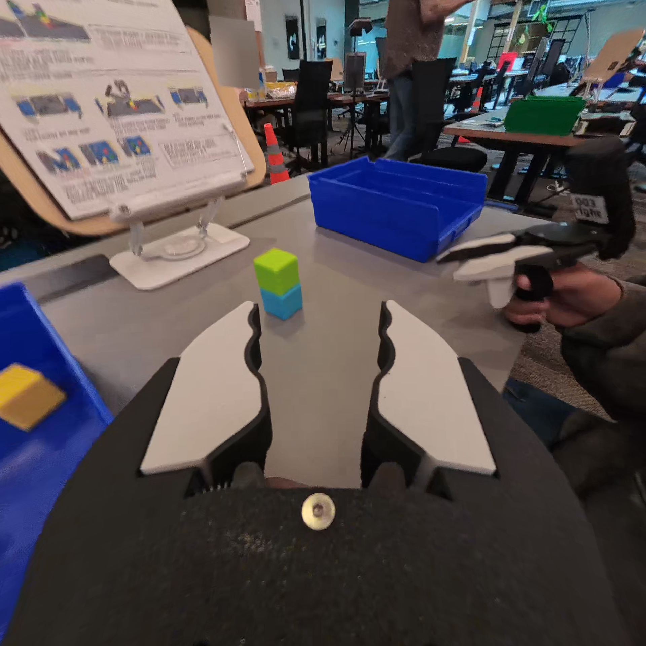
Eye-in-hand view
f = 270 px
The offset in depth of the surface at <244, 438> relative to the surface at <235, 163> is -39 centimetres.
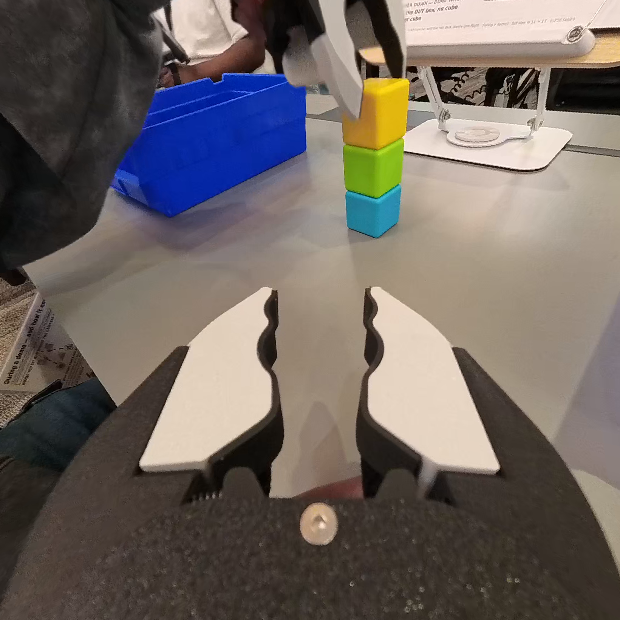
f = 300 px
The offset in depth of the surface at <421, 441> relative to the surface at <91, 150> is -18 centimetres.
